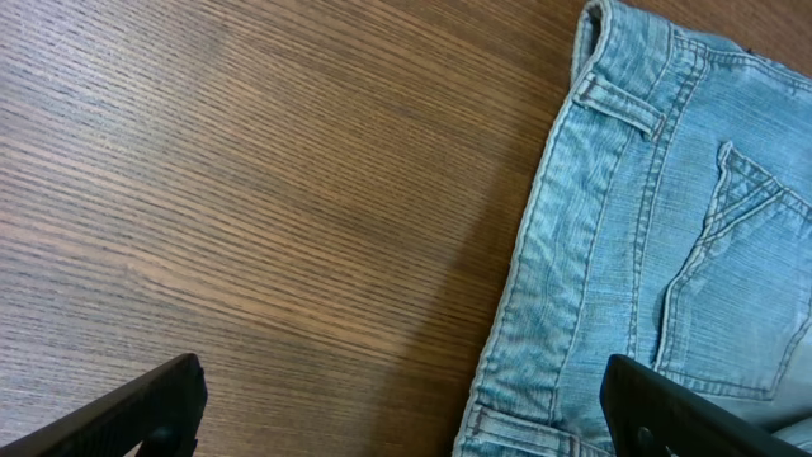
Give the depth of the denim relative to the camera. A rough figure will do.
About 21 cm.
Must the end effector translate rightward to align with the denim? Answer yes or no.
Yes.
